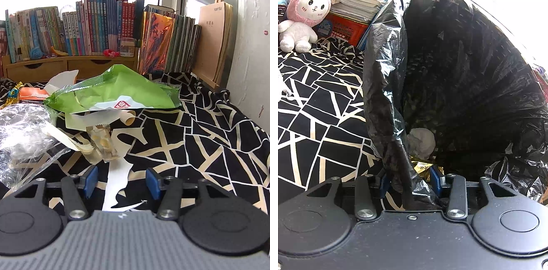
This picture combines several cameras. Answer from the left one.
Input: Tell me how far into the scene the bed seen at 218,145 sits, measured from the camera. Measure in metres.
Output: 0.232
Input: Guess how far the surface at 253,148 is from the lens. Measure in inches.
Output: 8.8
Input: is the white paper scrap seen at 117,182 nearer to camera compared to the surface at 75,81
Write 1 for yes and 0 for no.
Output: 1
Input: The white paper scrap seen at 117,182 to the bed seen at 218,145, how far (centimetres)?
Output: 17.8
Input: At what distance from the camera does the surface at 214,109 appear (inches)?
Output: 13.8
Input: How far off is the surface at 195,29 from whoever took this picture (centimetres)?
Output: 41.1
